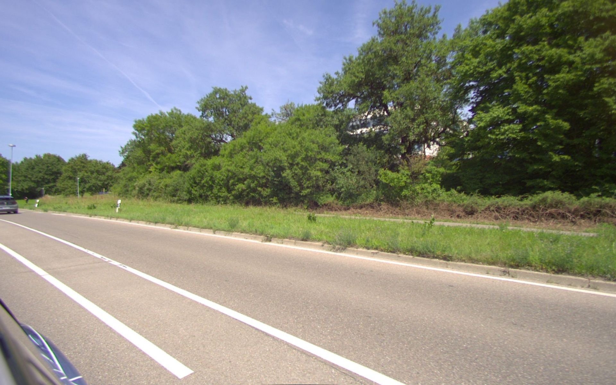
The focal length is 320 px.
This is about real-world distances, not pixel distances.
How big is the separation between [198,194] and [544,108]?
22.6 metres

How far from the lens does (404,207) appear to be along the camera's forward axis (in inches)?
581

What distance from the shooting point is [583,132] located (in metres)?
11.5

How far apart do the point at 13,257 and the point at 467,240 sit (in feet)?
35.0

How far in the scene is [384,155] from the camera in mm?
19269

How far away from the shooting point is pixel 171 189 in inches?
1186

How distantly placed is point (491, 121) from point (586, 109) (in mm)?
2642

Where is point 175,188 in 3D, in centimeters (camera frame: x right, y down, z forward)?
(-1173, -25, 2948)

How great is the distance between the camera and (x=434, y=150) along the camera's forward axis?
21165 mm

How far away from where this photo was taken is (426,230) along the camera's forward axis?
835cm

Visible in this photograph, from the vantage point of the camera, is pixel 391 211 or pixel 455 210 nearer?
pixel 455 210

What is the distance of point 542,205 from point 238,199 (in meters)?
17.4

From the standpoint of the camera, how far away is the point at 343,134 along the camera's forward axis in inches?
791

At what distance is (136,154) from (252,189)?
27118 mm

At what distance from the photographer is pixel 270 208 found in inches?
755

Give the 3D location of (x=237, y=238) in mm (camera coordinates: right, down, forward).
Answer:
(-2110, 1491, 10330)

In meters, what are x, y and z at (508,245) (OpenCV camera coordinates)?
(3.99, 1.03, 6.24)

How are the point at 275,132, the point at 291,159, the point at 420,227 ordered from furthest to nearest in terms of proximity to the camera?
the point at 275,132, the point at 291,159, the point at 420,227

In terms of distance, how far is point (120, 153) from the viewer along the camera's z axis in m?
43.0

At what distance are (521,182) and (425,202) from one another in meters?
4.30

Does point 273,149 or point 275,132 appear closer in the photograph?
point 273,149

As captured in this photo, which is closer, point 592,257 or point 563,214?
point 592,257

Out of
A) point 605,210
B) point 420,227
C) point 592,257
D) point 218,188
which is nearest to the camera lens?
point 592,257
